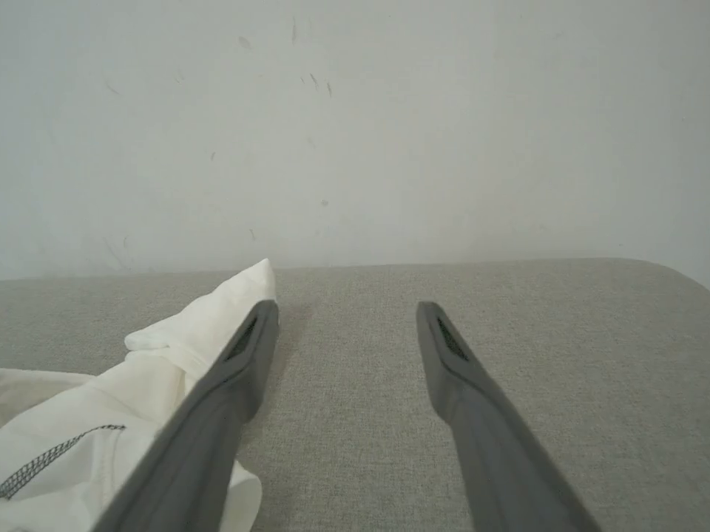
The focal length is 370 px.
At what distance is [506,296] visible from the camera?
375 millimetres

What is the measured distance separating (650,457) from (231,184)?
54.4 centimetres

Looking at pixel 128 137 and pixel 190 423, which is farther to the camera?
pixel 128 137

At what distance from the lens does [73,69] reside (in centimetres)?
47.0

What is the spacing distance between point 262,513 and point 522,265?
0.377m

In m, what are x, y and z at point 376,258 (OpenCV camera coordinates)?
(0.034, -0.012, 0.591)

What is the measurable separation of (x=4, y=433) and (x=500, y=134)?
540 mm

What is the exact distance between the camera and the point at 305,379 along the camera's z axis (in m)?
0.281

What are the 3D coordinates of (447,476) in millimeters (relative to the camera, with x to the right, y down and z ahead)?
(54, 123, 213)

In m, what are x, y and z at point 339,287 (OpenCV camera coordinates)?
(-0.017, 0.024, 0.404)

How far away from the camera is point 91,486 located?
15.9cm

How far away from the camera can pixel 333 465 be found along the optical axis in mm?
223

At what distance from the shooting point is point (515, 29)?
41.3 centimetres

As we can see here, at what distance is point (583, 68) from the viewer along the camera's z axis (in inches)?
16.85

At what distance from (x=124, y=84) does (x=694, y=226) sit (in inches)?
32.50

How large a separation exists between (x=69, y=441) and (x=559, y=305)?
1.270ft

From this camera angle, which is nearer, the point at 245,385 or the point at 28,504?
the point at 245,385

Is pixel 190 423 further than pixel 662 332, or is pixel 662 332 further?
pixel 662 332

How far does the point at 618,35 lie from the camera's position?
0.407 meters

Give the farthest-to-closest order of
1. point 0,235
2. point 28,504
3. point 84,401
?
point 0,235
point 84,401
point 28,504

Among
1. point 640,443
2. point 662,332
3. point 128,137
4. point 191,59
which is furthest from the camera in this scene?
point 128,137

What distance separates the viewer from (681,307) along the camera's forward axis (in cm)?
35.3

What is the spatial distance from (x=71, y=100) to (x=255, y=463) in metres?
0.561
